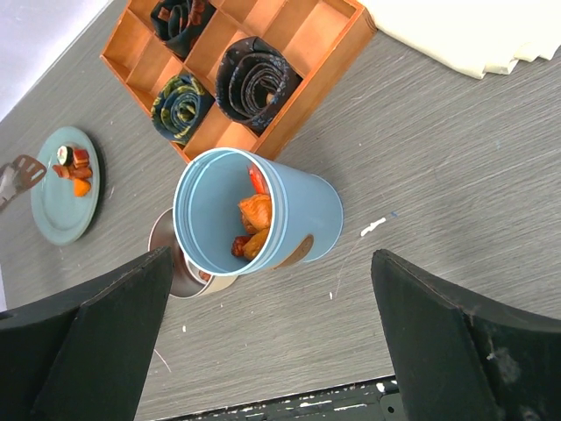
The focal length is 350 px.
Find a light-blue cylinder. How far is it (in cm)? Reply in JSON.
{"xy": [215, 181], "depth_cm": 32.7}
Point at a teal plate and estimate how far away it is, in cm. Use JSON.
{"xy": [63, 215], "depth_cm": 64.5}
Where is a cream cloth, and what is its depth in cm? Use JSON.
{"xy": [478, 37], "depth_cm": 31.2}
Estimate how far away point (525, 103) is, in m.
0.31
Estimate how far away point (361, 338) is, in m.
0.37
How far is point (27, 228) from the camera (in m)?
0.73
